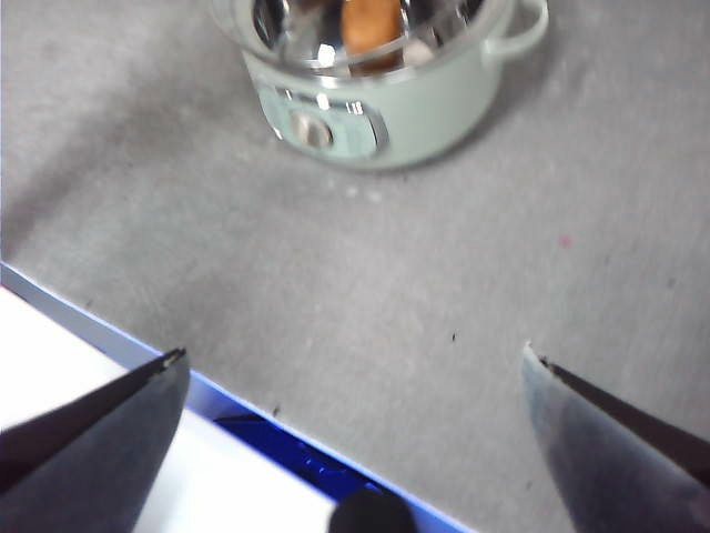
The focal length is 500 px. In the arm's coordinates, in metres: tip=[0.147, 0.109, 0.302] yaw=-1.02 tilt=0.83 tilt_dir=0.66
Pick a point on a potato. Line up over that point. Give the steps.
Potato: pixel (372, 28)
Spot straight below the gripper: (403, 457)
Error right in the picture ≈ -0.013 m
Error up in the picture ≈ 0.347 m
Picture right, in the arm's axes = (cos(yaw), sin(yaw)) = (cos(-1.02), sin(-1.02)) = (0.523, -0.852)
Picture up, in the arm's axes = (-sin(yaw), cos(yaw)) = (0.852, 0.523)
Move = error right × picture right + error up × picture up = -0.013 × (0.523, -0.852) + 0.347 × (0.852, 0.523) = (0.289, 0.193) m
New position = tip + move = (0.147, 0.109) + (0.289, 0.193) = (0.436, 0.302) m
Length of the move = √(0.289² + 0.193²) = 0.348 m
Lined up before moving (within 0.02 m)? 0.348 ≥ 0.02, so no
